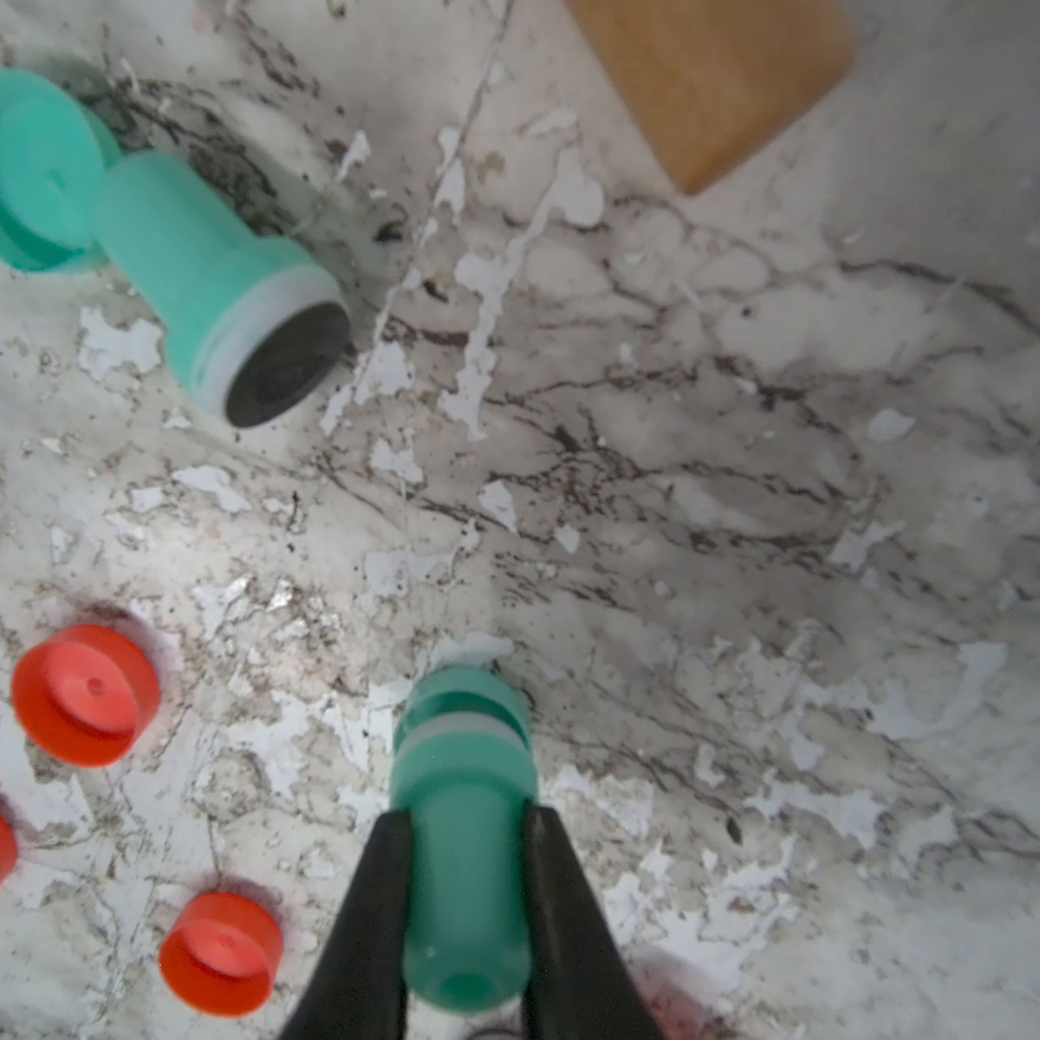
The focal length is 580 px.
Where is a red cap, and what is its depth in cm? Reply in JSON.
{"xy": [86, 680], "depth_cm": 12.1}
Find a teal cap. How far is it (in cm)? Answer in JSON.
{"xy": [461, 782], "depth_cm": 9.1}
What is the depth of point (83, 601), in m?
0.118
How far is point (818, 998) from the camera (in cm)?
12.9
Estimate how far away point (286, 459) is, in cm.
10.7
